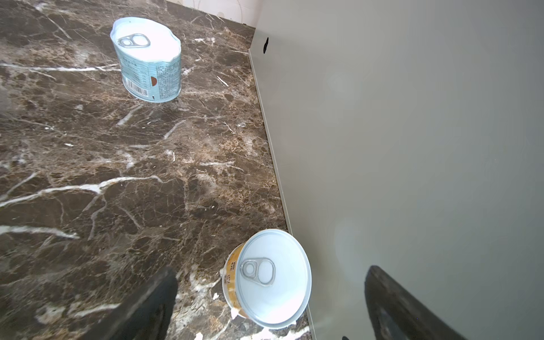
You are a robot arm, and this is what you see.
gripper tip distance to the orange-labelled can seen at (274, 279): 9 cm
